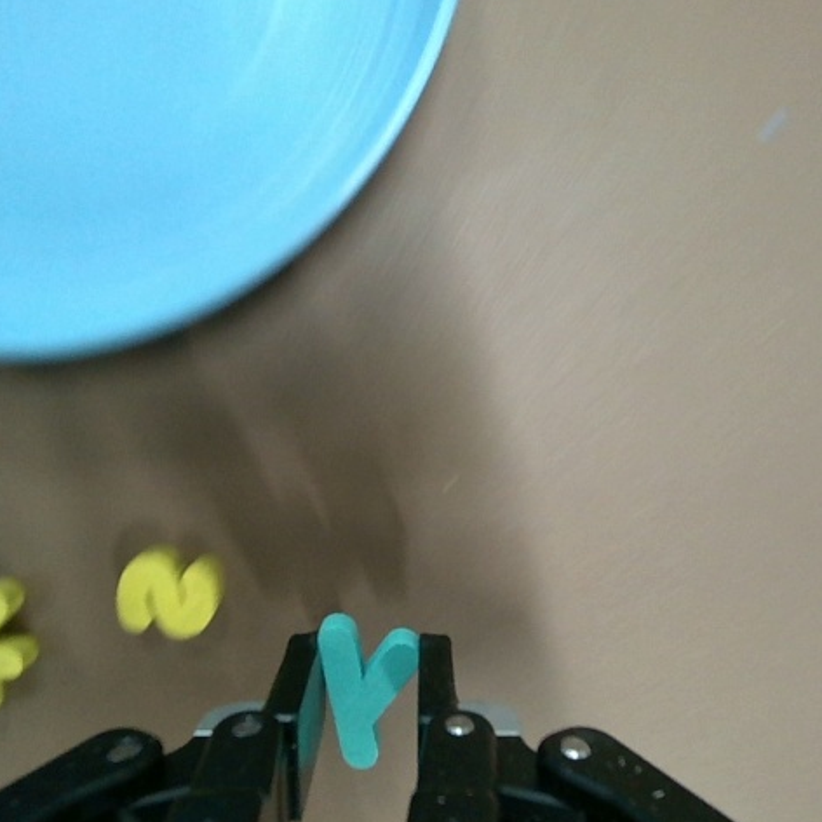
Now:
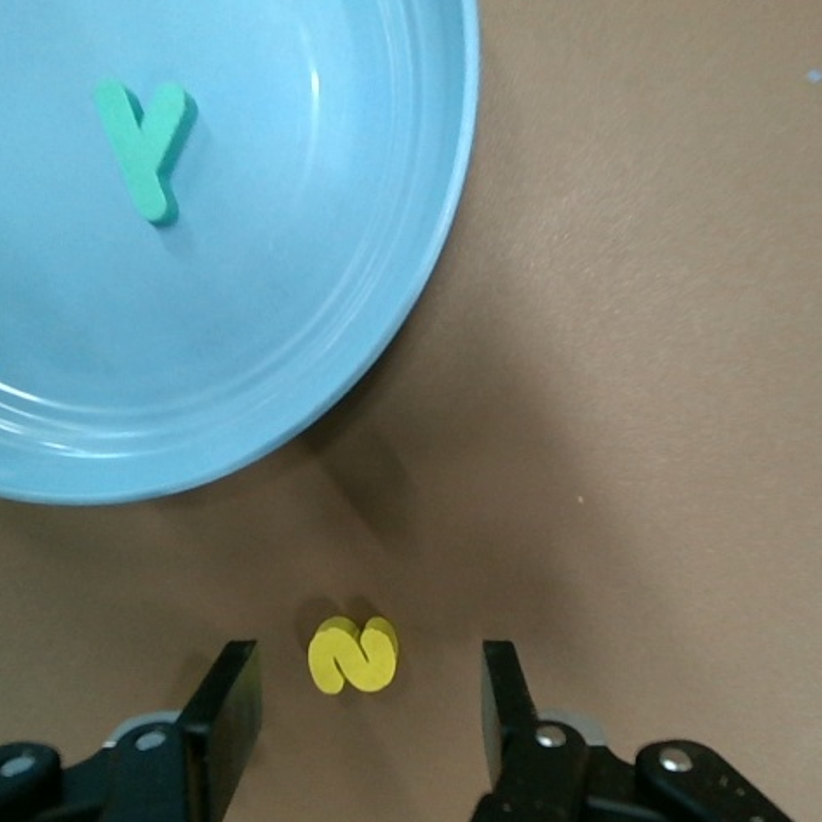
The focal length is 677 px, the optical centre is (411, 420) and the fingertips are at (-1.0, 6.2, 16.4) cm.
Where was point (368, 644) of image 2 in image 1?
[187, 586]
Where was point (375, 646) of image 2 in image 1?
[194, 590]
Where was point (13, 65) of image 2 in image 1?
out of view
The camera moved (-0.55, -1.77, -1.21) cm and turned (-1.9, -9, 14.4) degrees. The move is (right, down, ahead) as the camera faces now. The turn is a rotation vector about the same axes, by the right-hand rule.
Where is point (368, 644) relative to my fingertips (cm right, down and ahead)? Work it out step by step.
Same point in image 1: (187, 586)
Lens distortion: small
With the camera's turn undone = (187, 586) rotated by (1.9, 9, -14.4) degrees = (343, 593)
Shift in y = 593 − 644 = -51 px
Pixels from centre = 593 − 420 = 173 px
Depth = (focal length × move down − pixels from centre × move ahead) ÷ shift = (677 × (-1.77) − 173 × (-1.21)) ÷ (-51) = (-1198.29 − (-209.33)) ÷ (-51) = -988.96 ÷ (-51) = 19.4 cm
Right of the camera = (x − centre x) × depth ÷ focal length = (368 − 411) × 19.4 ÷ 677 = -1.2 cm
Down from the camera = (y − centre y) × depth ÷ focal length = (644 − 420) × 19.4 ÷ 677 = 6.4 cm
From the fingertips = (right, down, depth) − fingertips = (-1.2, 6.4, 19.4) − (-1.0, 6.2, 16.4) = (-0.2, 0.2, 3.0) cm
Between the fingers? no
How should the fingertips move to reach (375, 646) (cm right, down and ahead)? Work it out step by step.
Same point in image 1: (194, 590)
Lens distortion: small
With the camera's turn undone = (194, 590) rotated by (1.9, 9, -14.4) degrees = (350, 595)
Shift in y = 595 − 646 = -51 px
Pixels from centre = 595 − 420 = 175 px
Depth = (focal length × move down − pixels from centre × move ahead) ÷ shift = (677 × (-1.77) − 175 × (-1.21)) ÷ (-51) = (-1198.29 − (-211.75)) ÷ (-51) = -986.54 ÷ (-51) = 19.3 cm
Right of the camera = (x − centre x) × depth ÷ focal length = (375 − 411) × 19.3 ÷ 677 = -1.0 cm
Down from the camera = (y − centre y) × depth ÷ focal length = (646 − 420) × 19.3 ÷ 677 = 6.4 cm
From the fingertips = (right, down, depth) − fingertips = (-1.0, 6.4, 19.3) − (-1.0, 6.2, 16.4) = (0.0, 0.2, 2.9) cm
Between the fingers? no
